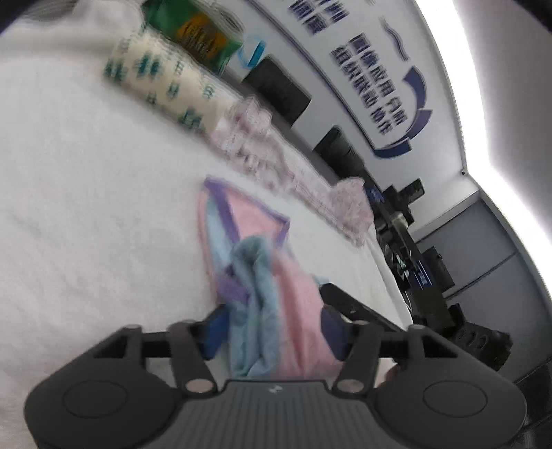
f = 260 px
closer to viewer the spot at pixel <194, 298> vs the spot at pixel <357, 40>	The spot at pixel <194, 298>.
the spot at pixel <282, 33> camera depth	177.4 cm.
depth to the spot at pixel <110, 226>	13.3 cm.
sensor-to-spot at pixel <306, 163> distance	69.6 cm.
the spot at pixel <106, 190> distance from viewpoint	14.2 cm.
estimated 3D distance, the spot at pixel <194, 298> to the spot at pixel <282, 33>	262.6 cm.
